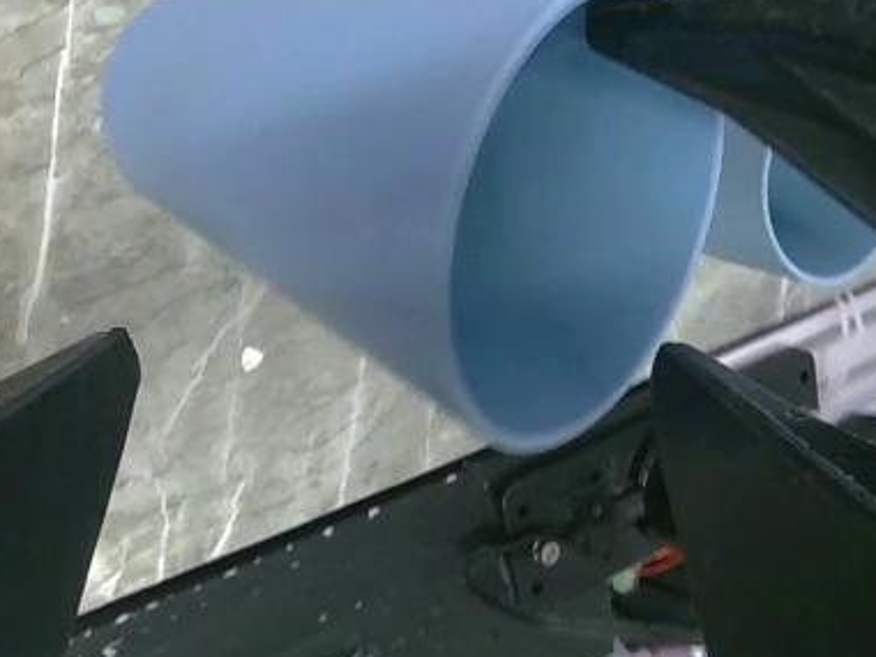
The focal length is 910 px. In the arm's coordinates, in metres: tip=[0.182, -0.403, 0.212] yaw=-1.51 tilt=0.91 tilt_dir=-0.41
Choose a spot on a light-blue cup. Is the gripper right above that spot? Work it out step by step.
Light-blue cup: pixel (360, 201)
Where the gripper would land: (389, 359)
Offset right in the image ≈ -0.004 m
Offset up in the image ≈ 0.025 m
Image right, in the arm's axes = (cos(yaw), sin(yaw)) = (cos(-1.51), sin(-1.51)) = (0.061, -0.998)
Image up, in the arm's axes = (-sin(yaw), cos(yaw)) = (0.998, 0.061)
Move = offset right · image right + offset up · image up = -0.004 · (0.061, -0.998) + 0.025 · (0.998, 0.061) = (0.025, 0.006) m
Target = tip + move = (0.182, -0.403) + (0.025, 0.006) = (0.207, -0.397) m
Distance to move = √(0.025² + 0.006²) = 0.026 m
Lined up (within 0.02 m)? 0.026 ≥ 0.02, so no
